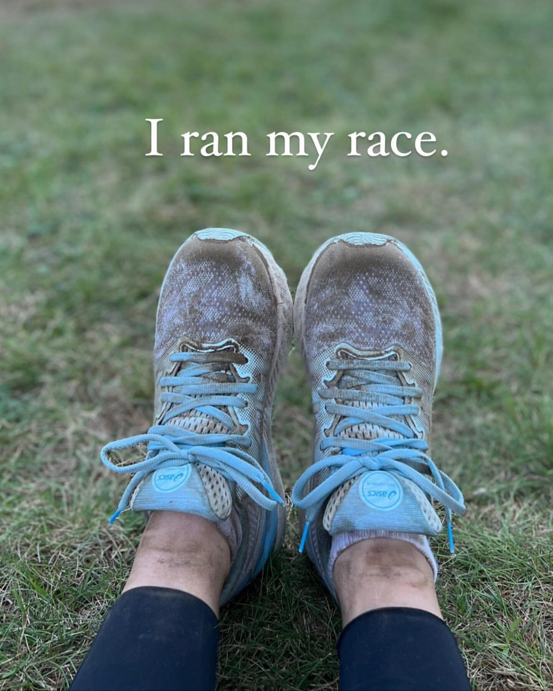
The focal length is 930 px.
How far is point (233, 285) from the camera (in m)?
0.71
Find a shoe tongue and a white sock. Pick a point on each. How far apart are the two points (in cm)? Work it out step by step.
Shoe tongue: at (190, 476), depth ≈ 59.1 cm
White sock: at (368, 534), depth ≈ 58.2 cm
Difference in the image plane ≈ 11.8 cm
Depth difference = 59.1 - 58.2 = 0.9 cm
Total distance = √(difference in the image plane² + depth difference²) = √(11.8² + 0.9²) = 11.8 cm
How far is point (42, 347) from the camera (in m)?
0.81
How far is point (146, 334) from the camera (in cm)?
83.8
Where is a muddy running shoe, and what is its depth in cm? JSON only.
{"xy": [217, 397], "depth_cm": 65.7}
